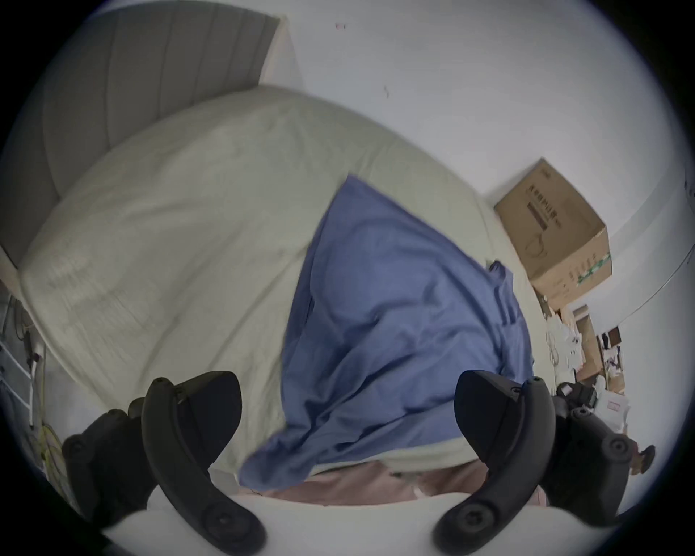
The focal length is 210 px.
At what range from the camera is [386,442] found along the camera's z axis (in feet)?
0.55

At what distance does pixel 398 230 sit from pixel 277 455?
34.5cm

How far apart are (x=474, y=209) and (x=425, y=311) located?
0.66 meters

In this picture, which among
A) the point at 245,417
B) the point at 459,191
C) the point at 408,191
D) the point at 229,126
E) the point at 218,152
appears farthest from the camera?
the point at 459,191

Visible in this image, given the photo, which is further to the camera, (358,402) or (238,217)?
(238,217)

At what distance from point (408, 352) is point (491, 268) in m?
0.41

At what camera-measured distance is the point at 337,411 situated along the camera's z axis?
0.17 m

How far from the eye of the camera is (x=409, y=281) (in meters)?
0.29

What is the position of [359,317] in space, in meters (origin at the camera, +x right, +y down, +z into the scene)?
(0.013, 0.044, 0.227)

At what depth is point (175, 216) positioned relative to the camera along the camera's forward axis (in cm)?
17.6

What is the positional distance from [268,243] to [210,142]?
0.808ft

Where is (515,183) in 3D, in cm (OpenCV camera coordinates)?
(104.4, -59.3, 91.0)

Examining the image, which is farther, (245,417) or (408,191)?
(408,191)

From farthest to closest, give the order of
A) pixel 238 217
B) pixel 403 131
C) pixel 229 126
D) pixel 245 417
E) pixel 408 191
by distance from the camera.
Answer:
1. pixel 403 131
2. pixel 408 191
3. pixel 229 126
4. pixel 238 217
5. pixel 245 417

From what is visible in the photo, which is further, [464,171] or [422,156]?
[464,171]

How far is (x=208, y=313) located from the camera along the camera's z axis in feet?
0.52

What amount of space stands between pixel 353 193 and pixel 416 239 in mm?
137

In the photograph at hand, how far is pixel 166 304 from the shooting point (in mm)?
139

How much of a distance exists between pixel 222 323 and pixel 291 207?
0.560 feet

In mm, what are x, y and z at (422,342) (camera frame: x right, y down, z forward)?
(98, 83, 249)

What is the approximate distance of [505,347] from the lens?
1.064ft

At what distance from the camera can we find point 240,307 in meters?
0.17

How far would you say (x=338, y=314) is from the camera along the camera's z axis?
0.22m
